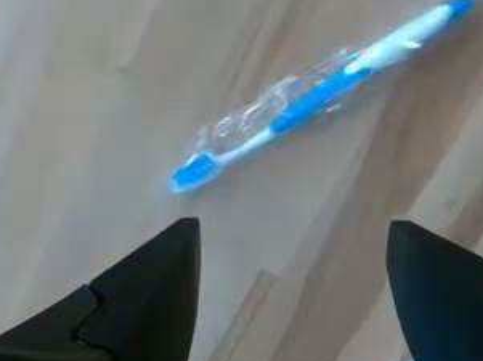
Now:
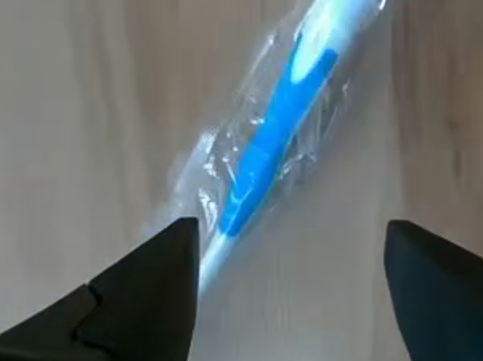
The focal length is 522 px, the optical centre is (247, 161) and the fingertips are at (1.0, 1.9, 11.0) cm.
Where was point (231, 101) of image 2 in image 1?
[311, 68]
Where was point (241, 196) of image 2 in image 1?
[291, 113]
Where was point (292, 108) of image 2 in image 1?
[338, 84]
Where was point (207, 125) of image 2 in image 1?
[293, 73]
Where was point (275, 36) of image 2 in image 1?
[346, 50]
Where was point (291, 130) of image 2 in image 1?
[332, 94]
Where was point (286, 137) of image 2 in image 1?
[328, 96]
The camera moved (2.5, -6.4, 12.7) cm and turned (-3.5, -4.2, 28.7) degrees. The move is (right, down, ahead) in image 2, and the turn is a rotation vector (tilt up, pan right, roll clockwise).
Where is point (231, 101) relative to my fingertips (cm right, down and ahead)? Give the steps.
Match in image 1: (311, 68)
Lens distortion: small
With the camera's turn undone = (311, 68) rotated by (3.5, 4.2, -28.7) degrees = (288, 6)
Parallax in y = 6 − 101 = -95 px
Pixels from centre = 6 − 161 = -155 px
Depth = (focal length × move down − pixels from centre × move ahead) / parallax = (522 × (-6.4) − (-155) × 12.7) / (-95) = (-3340.8 − (-1968.5)) / (-95) = -1372.3 / (-95) = 14.4 cm
Right of the camera = (x − centre x) × depth / focal length = (231 − 247) × 14.4 / 522 = -0.4 cm
Down from the camera = (y − centre y) × depth / focal length = (101 − 161) × 14.4 / 522 = -1.7 cm
Offset = (right, down, depth) − fingertips = (-0.4, -1.7, 14.4) − (1.0, 1.9, 11.0) = (-1.4, -3.6, 3.4) cm
Between the fingers? no
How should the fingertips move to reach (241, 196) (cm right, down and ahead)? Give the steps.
Match in image 1: (291, 113)
Lens distortion: small
With the camera's turn undone = (291, 113) rotated by (3.5, 4.2, -28.7) degrees = (292, 56)
Parallax in y = 56 − 196 = -140 px
Pixels from centre = 56 − 161 = -105 px
Depth = (focal length × move down − pixels from centre × move ahead) / parallax = (522 × (-6.4) − (-105) × 12.7) / (-140) = (-3340.8 − (-1333.5)) / (-140) = -2007.3 / (-140) = 14.3 cm
Right of the camera = (x − centre x) × depth / focal length = (241 − 247) × 14.3 / 522 = -0.2 cm
Down from the camera = (y − centre y) × depth / focal length = (196 − 161) × 14.3 / 522 = 1.0 cm
Offset = (right, down, depth) − fingertips = (-0.2, 1.0, 14.3) − (1.0, 1.9, 11.0) = (-1.2, -0.9, 3.3) cm
Between the fingers? no
